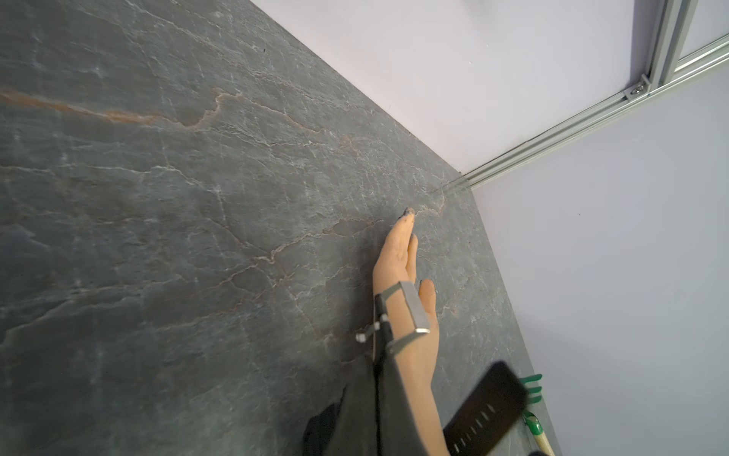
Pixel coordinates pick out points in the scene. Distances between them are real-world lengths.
What's the spatial distance between the point at <583, 132> and the point at <515, 54>?
Roughly 12.1 in.
Guess how far the point at <300, 126> is from the lens.
Close to 9.8 in.
Which one is less deep in the scene, the point at <515, 54> or the point at <182, 106>?
The closer one is the point at <182, 106>.
What's the 3D distance the point at <480, 221> to the point at <182, 106>?
About 24.3 in apart.
Are the camera and the point at <390, 416> separated by more than 5 in? Write 1 for yes and 0 for no.
0
From this vantage point, how far off is the point at <480, 221>?
Depth: 24.9 in.
How far are the point at <300, 126> and the point at <606, 283> from each other?
~25.1 in
